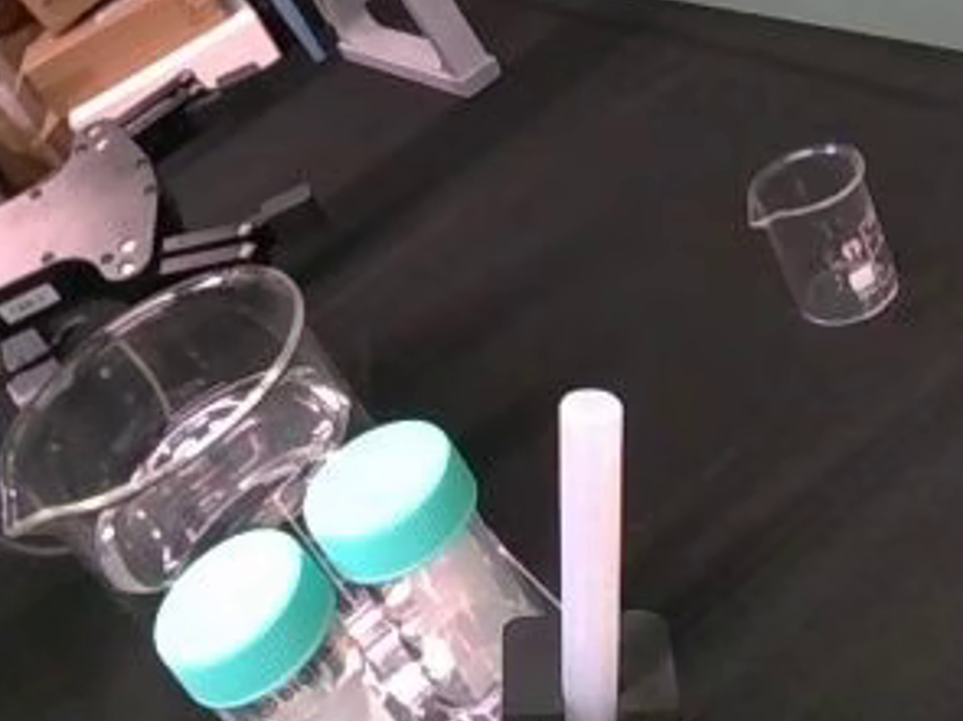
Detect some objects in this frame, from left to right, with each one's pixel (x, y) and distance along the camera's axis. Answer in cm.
1. small glass beaker: [204, 412]; 40.0 cm
2. small glass beaker: [814, 203]; 43.8 cm

